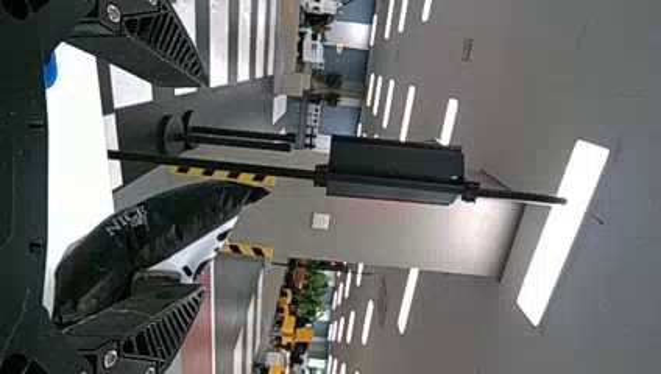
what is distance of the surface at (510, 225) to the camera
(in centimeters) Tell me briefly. Measured from the camera, the surface at (510, 225) is 251.5 cm away.
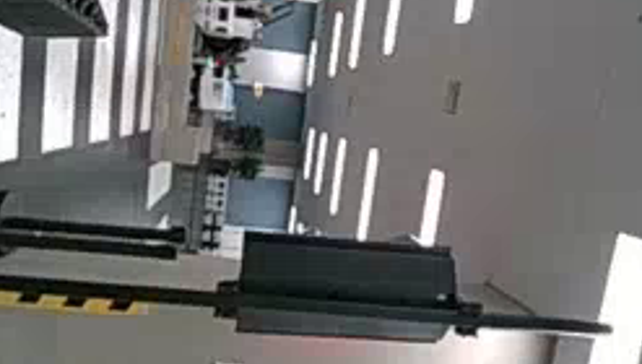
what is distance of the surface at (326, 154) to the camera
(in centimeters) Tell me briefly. Measured from the camera, the surface at (326, 154) is 903.4 cm away.
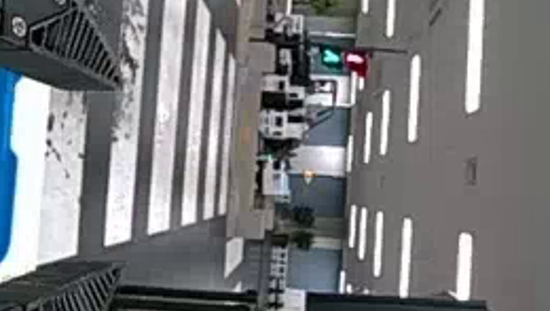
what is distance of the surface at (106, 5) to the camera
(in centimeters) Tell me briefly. Measured from the camera, the surface at (106, 5) is 245.5 cm away.
